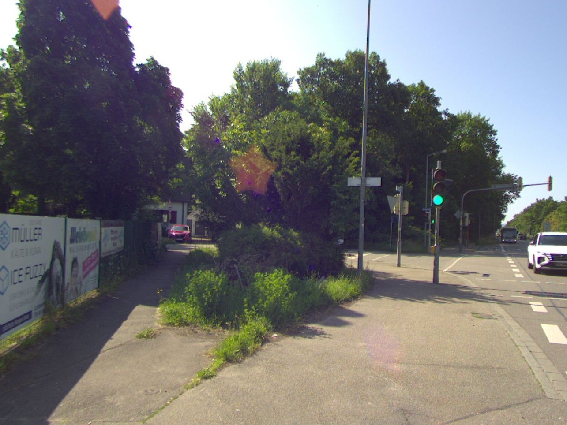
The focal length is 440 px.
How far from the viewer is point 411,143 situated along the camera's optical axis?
168 feet

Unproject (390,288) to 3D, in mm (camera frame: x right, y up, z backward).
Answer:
(2837, -1951, -11593)

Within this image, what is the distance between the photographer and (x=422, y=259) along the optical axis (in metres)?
23.7

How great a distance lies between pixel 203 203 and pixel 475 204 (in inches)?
2312

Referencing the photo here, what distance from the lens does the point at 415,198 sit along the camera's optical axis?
172ft

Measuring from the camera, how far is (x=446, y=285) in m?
12.8

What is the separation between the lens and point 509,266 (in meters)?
19.9

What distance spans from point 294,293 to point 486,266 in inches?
592

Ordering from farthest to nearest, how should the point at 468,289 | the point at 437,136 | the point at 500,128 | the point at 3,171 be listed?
the point at 500,128, the point at 437,136, the point at 3,171, the point at 468,289

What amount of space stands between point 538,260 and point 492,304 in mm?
9663

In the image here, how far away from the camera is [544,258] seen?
55.5 ft

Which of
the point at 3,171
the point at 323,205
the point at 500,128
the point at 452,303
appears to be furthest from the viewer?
the point at 500,128

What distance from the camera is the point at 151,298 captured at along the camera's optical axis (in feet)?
29.4

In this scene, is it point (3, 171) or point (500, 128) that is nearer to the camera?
point (3, 171)

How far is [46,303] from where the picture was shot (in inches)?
242

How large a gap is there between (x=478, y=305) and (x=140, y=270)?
31.9ft

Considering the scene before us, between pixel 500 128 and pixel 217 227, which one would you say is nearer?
pixel 217 227

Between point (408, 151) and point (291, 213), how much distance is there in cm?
4008

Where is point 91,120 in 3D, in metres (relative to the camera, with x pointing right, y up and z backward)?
(-6.20, 2.86, -14.18)

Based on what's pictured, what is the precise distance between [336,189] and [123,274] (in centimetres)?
688

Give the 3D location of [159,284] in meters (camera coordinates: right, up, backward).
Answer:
(-3.15, -1.76, -11.10)

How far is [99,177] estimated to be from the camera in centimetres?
1442

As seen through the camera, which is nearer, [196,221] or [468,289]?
[468,289]
